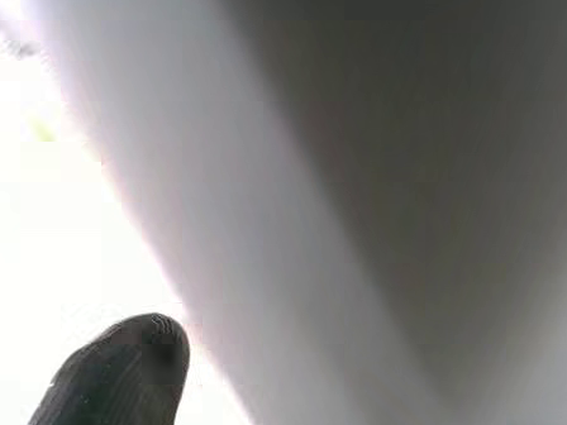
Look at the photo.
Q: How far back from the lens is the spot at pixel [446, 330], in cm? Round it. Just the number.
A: 7
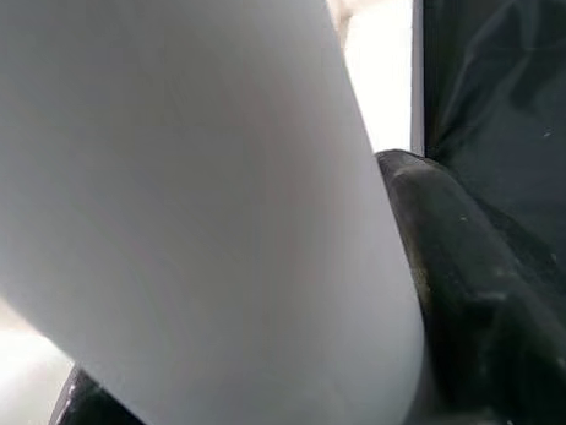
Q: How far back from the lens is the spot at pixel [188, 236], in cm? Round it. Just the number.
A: 6
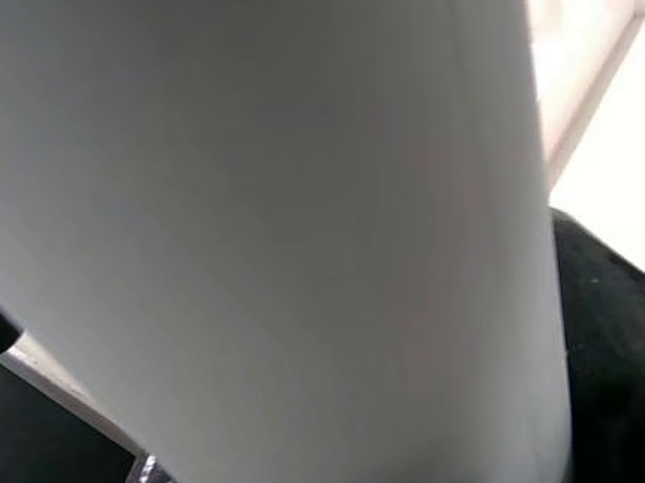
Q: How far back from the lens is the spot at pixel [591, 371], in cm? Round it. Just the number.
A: 6
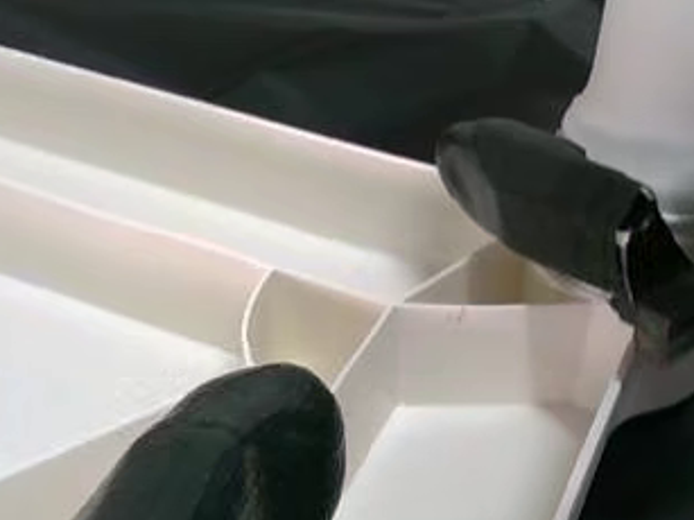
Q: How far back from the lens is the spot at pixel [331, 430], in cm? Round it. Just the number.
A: 10
